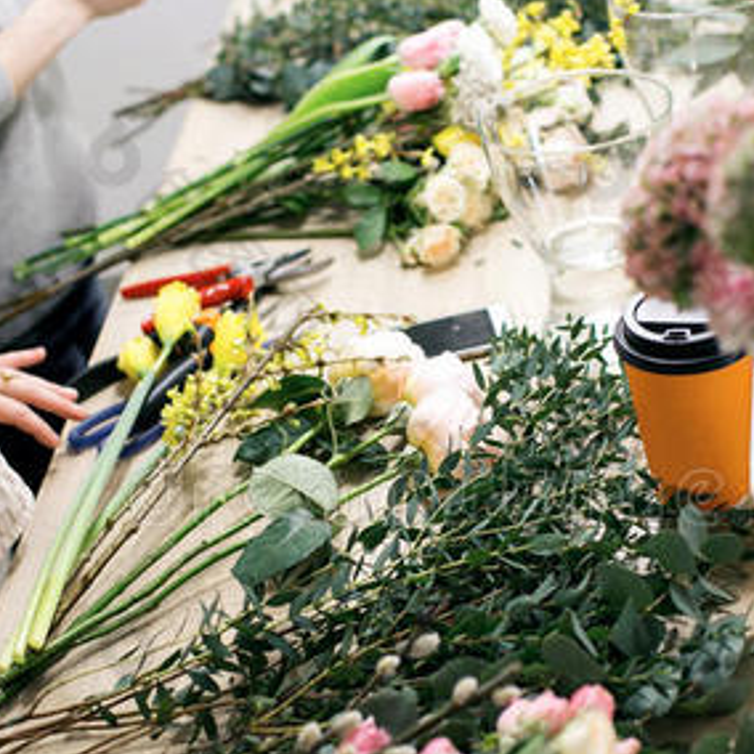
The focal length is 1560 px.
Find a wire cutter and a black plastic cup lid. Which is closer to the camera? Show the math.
Wire cutter: at (234, 277), depth ≈ 146.3 cm
Black plastic cup lid: at (670, 338), depth ≈ 97.2 cm
Comparison: 97.2 < 146.3
Answer: black plastic cup lid
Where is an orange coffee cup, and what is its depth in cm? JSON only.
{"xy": [688, 399], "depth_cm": 99.1}
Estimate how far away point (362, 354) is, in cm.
120.3
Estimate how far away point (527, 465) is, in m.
1.015
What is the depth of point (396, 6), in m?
1.852
